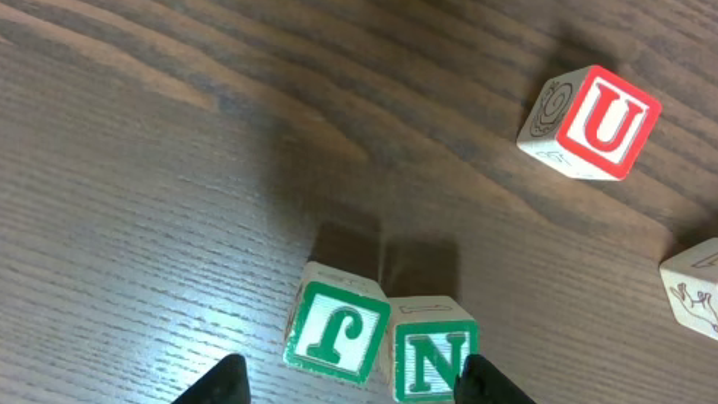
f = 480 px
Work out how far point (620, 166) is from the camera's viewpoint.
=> 16.4 cm.
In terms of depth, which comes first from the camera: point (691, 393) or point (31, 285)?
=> Point (31, 285).
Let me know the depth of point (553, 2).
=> 18.9 cm.
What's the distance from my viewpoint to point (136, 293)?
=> 17.6 cm.
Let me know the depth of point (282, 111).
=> 17.9 cm.
